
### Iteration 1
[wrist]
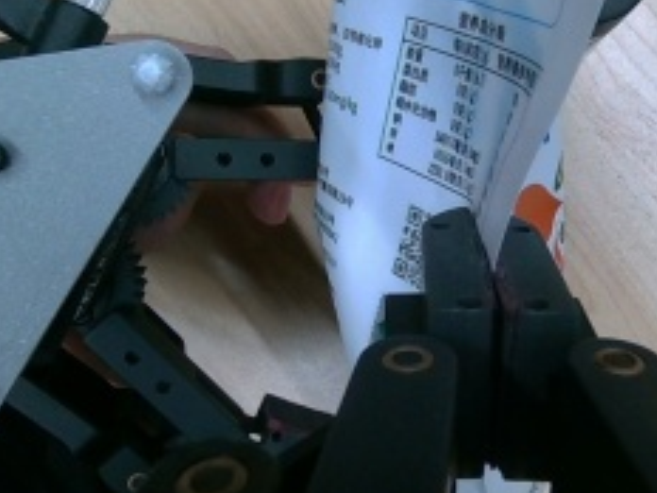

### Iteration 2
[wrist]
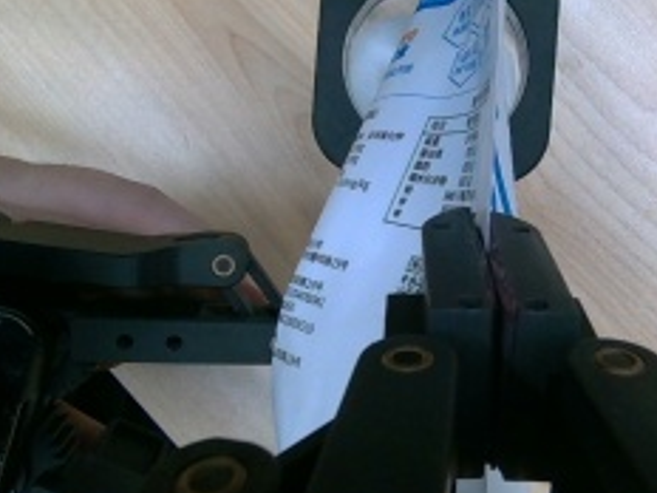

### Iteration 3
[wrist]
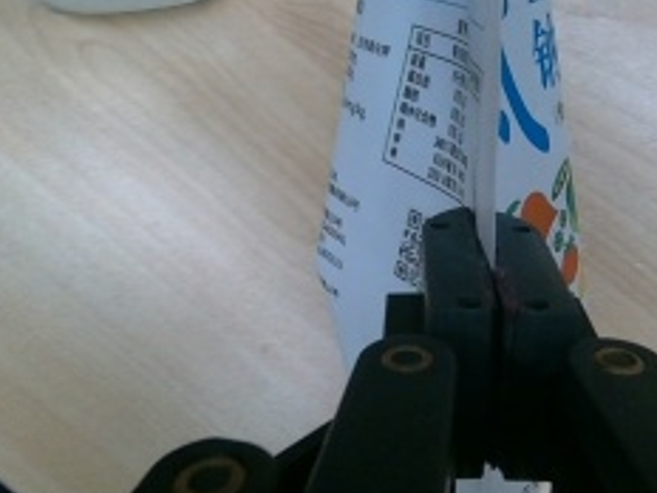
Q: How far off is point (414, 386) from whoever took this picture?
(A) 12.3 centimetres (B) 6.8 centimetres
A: B
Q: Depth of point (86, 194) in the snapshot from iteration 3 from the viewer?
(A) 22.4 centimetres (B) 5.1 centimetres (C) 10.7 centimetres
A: A
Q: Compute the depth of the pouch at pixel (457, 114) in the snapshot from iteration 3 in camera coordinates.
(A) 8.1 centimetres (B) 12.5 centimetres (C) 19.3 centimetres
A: B
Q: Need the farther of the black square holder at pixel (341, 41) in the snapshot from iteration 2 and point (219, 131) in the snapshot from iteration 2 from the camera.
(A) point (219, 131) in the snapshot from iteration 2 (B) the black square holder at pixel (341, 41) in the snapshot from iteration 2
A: A
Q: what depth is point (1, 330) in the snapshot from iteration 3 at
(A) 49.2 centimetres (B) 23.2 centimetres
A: B
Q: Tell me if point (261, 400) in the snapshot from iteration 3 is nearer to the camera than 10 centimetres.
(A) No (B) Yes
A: A
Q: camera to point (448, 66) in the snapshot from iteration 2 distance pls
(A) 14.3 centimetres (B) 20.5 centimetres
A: A
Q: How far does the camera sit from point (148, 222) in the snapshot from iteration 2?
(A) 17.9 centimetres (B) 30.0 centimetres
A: A
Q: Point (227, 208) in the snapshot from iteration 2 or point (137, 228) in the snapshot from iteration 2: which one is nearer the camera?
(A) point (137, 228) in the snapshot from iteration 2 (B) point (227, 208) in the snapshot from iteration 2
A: A
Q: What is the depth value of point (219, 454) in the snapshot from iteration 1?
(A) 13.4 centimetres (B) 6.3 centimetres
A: B
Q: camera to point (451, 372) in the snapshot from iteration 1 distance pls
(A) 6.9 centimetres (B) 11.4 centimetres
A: A
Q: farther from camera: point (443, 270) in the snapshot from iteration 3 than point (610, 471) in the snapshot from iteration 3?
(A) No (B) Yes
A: B
